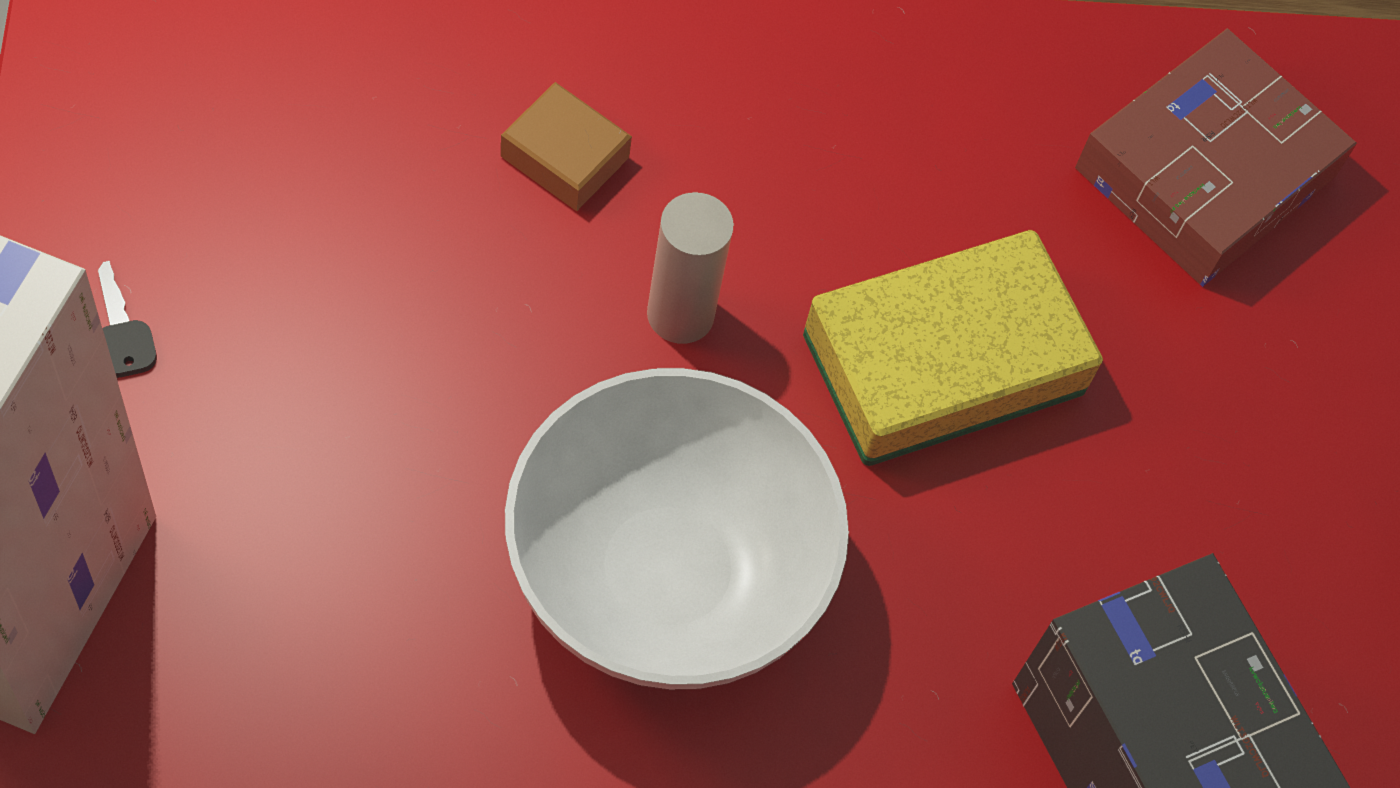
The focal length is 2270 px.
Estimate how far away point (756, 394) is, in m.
0.833
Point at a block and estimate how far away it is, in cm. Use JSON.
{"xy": [565, 146], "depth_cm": 90.6}
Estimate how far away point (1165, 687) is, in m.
0.773
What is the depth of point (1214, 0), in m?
1.373
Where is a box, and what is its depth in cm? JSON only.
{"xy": [1214, 156], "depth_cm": 92.3}
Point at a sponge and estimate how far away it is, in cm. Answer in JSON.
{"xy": [950, 347], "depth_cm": 86.8}
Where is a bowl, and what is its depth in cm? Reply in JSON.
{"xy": [676, 528], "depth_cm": 85.1}
